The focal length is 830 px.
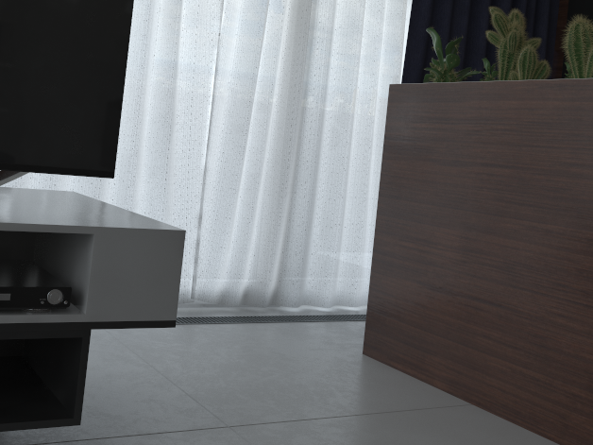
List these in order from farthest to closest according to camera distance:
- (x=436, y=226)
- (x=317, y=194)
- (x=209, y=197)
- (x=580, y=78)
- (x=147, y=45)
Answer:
(x=317, y=194), (x=209, y=197), (x=147, y=45), (x=436, y=226), (x=580, y=78)

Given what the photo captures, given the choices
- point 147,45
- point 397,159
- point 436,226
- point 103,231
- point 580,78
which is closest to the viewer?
point 103,231

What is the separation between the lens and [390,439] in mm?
2152

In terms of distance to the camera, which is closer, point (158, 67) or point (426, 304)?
point (426, 304)

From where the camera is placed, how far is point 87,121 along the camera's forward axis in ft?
6.01

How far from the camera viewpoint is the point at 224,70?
341cm

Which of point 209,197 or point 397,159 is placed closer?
point 397,159

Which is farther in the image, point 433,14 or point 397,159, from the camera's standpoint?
point 433,14

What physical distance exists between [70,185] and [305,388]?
4.18ft

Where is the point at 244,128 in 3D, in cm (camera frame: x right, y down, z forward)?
(-22, -39, 344)

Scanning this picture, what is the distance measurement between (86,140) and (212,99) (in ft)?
5.23

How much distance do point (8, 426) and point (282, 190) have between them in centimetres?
208

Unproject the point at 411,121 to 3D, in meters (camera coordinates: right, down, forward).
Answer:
(0.39, -0.35, 2.83)

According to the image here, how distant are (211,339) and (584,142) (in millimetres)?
1486

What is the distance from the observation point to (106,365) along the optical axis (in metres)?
2.57

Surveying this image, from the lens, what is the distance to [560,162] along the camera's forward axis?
2.25 m

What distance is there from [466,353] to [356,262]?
52.0 inches

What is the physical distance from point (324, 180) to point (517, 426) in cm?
165

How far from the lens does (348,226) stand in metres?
3.84

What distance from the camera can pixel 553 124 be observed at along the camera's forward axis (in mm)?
2276

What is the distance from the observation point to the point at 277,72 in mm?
3556

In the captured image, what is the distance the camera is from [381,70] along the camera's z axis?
3831 millimetres

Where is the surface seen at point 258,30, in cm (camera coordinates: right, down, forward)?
(-16, -80, 341)
